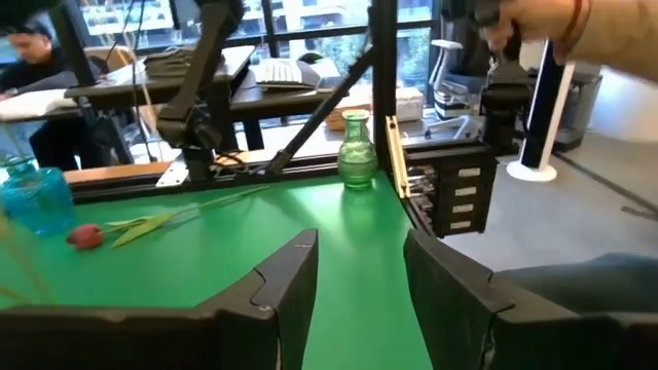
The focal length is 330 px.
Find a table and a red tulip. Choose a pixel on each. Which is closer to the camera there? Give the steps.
Table: at (267, 262), depth ≈ 7.9 cm
Red tulip: at (88, 236), depth ≈ 50.0 cm
Depths: 7.9 < 50.0
Closer: table
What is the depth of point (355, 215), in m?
0.540
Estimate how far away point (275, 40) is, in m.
3.174
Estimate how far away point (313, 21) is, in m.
3.122
